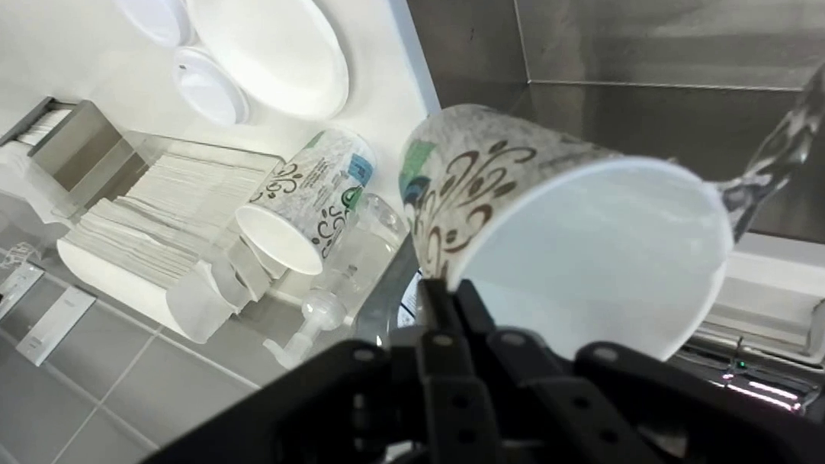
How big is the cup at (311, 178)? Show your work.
Physical span: about 12.4 cm
Edge pixels: (271, 256), (337, 130)
Span in pixels = sqrt((337 - 271)^2 + (256 - 130)^2) = 142 px
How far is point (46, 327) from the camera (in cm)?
77.1
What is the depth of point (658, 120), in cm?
47.3
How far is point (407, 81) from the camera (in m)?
0.402
